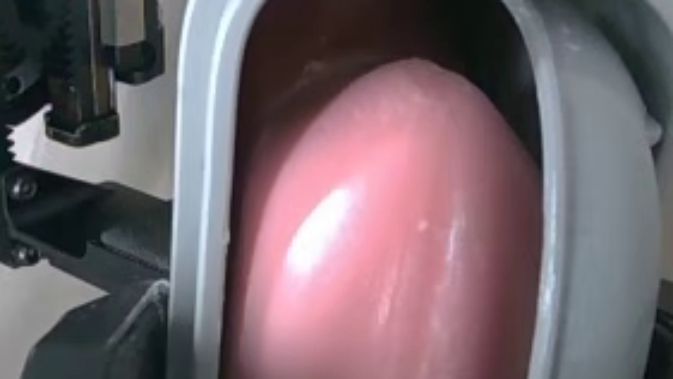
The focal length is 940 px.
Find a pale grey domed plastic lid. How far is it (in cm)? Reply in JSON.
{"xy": [604, 15], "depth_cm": 8.1}
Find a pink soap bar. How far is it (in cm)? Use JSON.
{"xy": [391, 195], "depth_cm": 6.8}
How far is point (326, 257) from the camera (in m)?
0.069
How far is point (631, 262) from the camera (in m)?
0.069
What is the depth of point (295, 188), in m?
0.074
